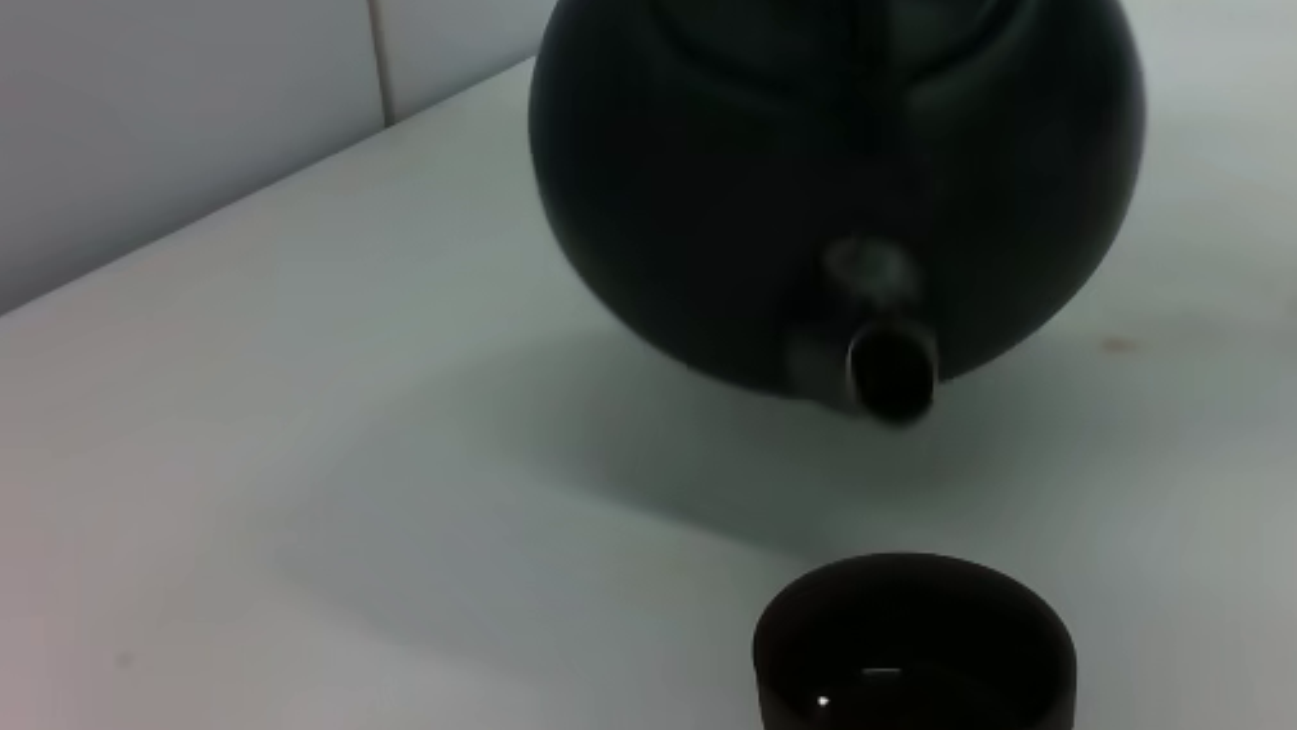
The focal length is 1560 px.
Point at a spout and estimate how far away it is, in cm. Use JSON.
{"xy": [893, 367], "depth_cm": 26.1}
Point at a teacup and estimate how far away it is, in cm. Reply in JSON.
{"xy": [916, 687], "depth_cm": 27.1}
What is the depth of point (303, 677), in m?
0.297
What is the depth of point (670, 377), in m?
0.390
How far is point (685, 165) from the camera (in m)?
0.283
